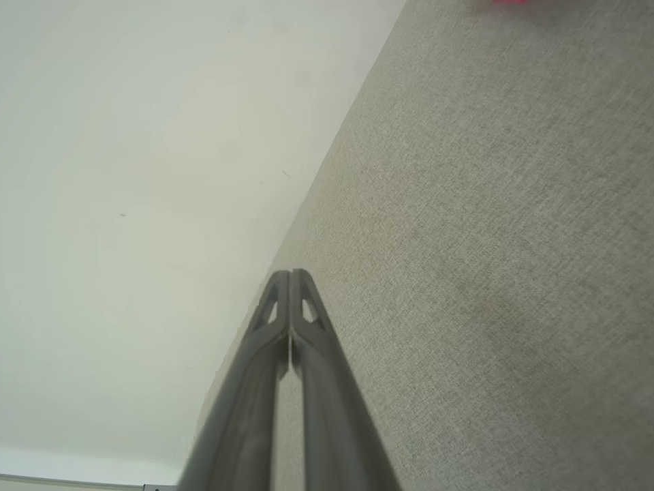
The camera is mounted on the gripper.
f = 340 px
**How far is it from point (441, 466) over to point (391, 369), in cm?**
6.2 centimeters

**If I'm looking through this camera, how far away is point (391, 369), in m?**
0.211 meters

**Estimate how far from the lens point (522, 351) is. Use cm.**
14.9 centimeters

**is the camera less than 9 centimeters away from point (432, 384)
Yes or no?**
No

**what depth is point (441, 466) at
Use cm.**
16.1 centimeters

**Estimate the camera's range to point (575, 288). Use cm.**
14.1 centimeters

